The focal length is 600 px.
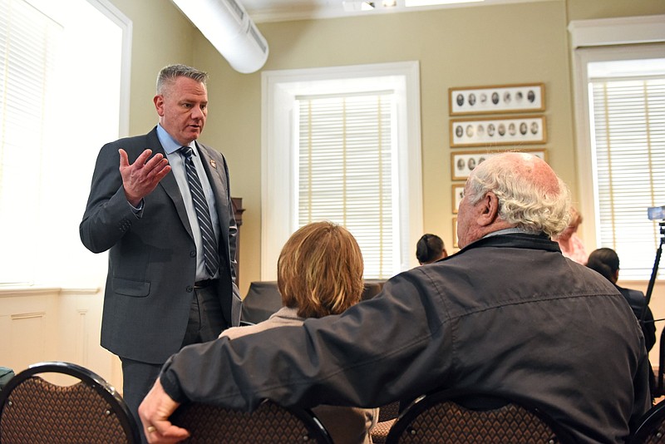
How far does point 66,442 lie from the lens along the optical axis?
1.22 metres

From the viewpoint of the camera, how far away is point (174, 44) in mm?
5520

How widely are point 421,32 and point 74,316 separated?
3.93 metres

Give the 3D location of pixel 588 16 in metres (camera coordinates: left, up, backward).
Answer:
(-2.35, 1.89, -5.51)

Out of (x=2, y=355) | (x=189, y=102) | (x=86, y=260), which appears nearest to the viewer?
(x=189, y=102)

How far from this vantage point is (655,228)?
558 centimetres

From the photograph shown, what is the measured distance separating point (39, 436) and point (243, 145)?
4.86 meters

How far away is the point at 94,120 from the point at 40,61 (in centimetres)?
54

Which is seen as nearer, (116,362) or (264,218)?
(116,362)

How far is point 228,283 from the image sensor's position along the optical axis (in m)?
2.17

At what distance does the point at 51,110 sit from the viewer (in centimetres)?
445

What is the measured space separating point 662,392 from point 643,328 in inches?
17.4

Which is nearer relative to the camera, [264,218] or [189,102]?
[189,102]

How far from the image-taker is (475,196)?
1406 millimetres

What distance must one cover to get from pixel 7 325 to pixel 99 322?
67 cm

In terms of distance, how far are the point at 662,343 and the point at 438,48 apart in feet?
11.6

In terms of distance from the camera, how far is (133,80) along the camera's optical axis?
4.69 m

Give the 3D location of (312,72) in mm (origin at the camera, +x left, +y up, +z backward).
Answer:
(190, 1454, -5859)

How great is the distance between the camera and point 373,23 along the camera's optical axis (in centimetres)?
579

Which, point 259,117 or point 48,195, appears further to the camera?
point 259,117

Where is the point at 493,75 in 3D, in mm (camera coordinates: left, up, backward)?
(-1496, 1364, -5590)

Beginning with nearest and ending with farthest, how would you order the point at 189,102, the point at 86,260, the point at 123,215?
1. the point at 123,215
2. the point at 189,102
3. the point at 86,260

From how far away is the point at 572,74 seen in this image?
5500 millimetres
